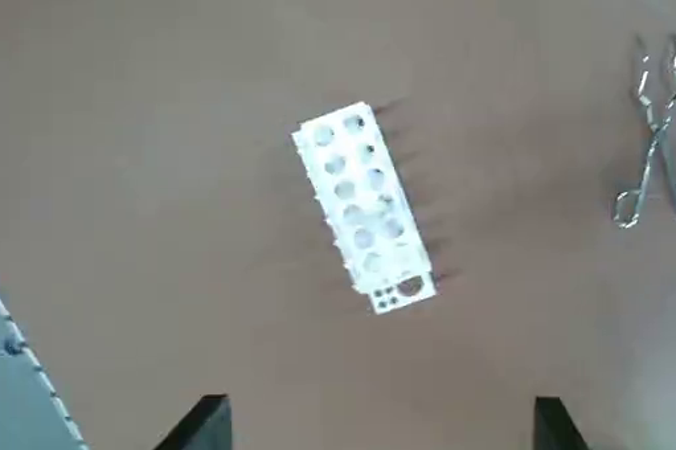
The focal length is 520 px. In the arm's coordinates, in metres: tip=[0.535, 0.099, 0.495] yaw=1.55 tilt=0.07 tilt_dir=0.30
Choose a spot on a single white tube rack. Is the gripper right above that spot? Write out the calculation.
Single white tube rack: at (364, 205)
Spot straight below the gripper: (403, 211)
Error right in the picture ~ -0.041 m
Error up in the picture ~ 0.007 m
Picture right, in the arm's axes = (cos(yaw), sin(yaw)) = (cos(1.55), sin(1.55)) = (0.021, 1.000)
Picture up, in the arm's axes = (-sin(yaw), cos(yaw)) = (-1.000, 0.021)
Move = error right * picture right + error up * picture up = -0.041 * (0.021, 1.000) + 0.007 * (-1.000, 0.021) = (-0.008, -0.041) m
Target = tip + move = (0.535, 0.099) + (-0.008, -0.041) = (0.527, 0.058) m
Distance to move = sqrt((-0.008)**2 + (-0.041)**2) = 0.042 m
Lined up (within 0.02 m)? 0.042 >= 0.02, so no
